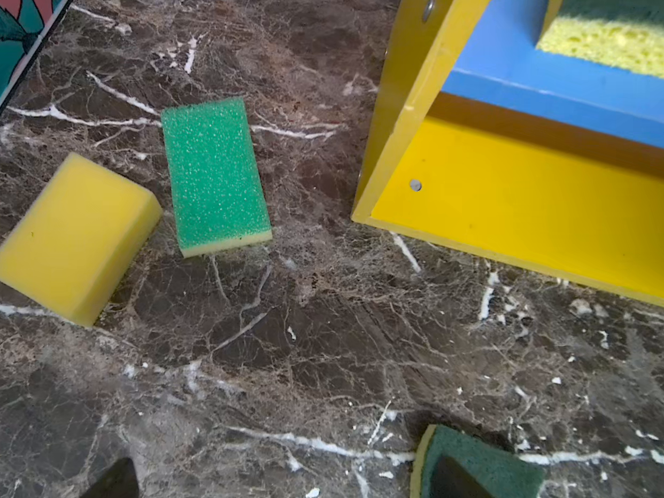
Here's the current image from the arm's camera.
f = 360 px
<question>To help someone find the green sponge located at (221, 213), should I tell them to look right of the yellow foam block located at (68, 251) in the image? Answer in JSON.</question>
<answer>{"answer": "yes"}</answer>
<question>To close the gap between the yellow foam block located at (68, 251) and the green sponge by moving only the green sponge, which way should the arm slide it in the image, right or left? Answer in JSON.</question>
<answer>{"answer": "left"}</answer>
